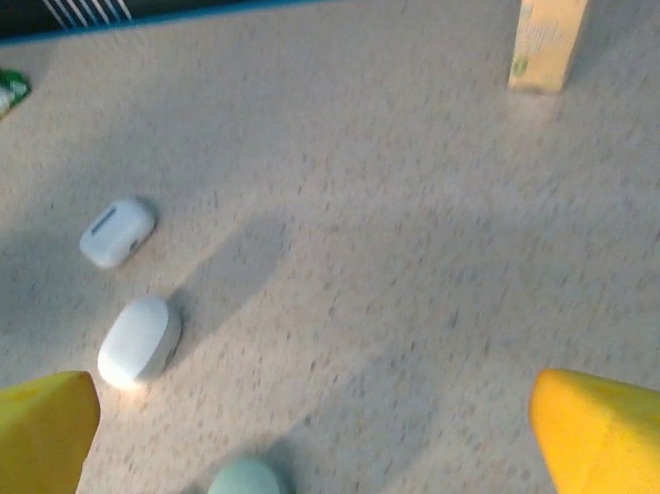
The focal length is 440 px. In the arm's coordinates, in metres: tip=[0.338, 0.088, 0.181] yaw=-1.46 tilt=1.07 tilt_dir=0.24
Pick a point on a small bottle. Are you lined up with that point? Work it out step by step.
Small bottle: pixel (551, 28)
Where the gripper would land if lowered vertically: (387, 471)
Gap right in the picture: about 0.141 m
Gap up in the picture: about 0.246 m
Picture right, in the arm's axes = (cos(yaw), sin(yaw)) = (cos(-1.46), sin(-1.46)) = (0.111, -0.994)
Picture up, in the arm's axes = (-sin(yaw), cos(yaw)) = (0.994, 0.111)
Move = gap right * picture right + gap up * picture up = 0.141 * (0.111, -0.994) + 0.246 * (0.994, 0.111) = (0.260, -0.113) m
New position = tip + move = (0.338, 0.088) + (0.260, -0.113) = (0.598, -0.025) m
Length of the move = sqrt(0.260^2 + (-0.113)^2) = 0.283 m
Lined up (within 0.02 m)? 0.283 >= 0.02, so no
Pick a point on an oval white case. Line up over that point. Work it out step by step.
Oval white case: pixel (139, 342)
Where the gripper would land if lowered vertically: (387, 471)
Gap right in the picture: about -0.146 m
Gap up in the picture: about 0.075 m
Picture right, in the arm's axes = (cos(yaw), sin(yaw)) = (cos(-1.46), sin(-1.46)) = (0.111, -0.994)
Picture up, in the arm's axes = (-sin(yaw), cos(yaw)) = (0.994, 0.111)
Move = gap right * picture right + gap up * picture up = -0.146 * (0.111, -0.994) + 0.075 * (0.994, 0.111) = (0.058, 0.153) m
New position = tip + move = (0.338, 0.088) + (0.058, 0.153) = (0.396, 0.241) m
Length of the move = sqrt(0.058^2 + 0.153^2) = 0.164 m
Lined up to begin with (within 0.02 m)? 0.164 >= 0.02, so no
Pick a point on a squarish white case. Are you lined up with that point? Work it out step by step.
Squarish white case: pixel (117, 231)
Where the gripper would land if lowered vertically: (387, 471)
Gap right in the picture: about -0.189 m
Gap up in the picture: about 0.168 m
Picture right, in the arm's axes = (cos(yaw), sin(yaw)) = (cos(-1.46), sin(-1.46)) = (0.111, -0.994)
Picture up, in the arm's axes = (-sin(yaw), cos(yaw)) = (0.994, 0.111)
Move = gap right * picture right + gap up * picture up = -0.189 * (0.111, -0.994) + 0.168 * (0.994, 0.111) = (0.146, 0.207) m
New position = tip + move = (0.338, 0.088) + (0.146, 0.207) = (0.484, 0.295) m
Length of the move = sqrt(0.146^2 + 0.207^2) = 0.253 m
Lined up (within 0.02 m)? 0.253 >= 0.02, so no
